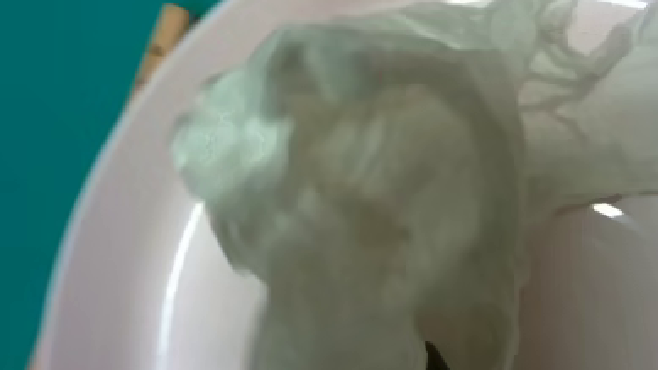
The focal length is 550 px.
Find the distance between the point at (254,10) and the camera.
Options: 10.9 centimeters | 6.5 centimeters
10.9 centimeters
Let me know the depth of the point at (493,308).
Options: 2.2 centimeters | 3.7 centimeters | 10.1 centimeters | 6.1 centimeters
10.1 centimeters
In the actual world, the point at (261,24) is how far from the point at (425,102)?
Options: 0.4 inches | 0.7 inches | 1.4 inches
1.4 inches
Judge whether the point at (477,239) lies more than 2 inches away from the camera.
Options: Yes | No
Yes
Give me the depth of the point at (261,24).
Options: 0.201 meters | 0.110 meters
0.110 meters
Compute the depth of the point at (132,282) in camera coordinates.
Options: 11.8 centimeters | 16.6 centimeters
11.8 centimeters
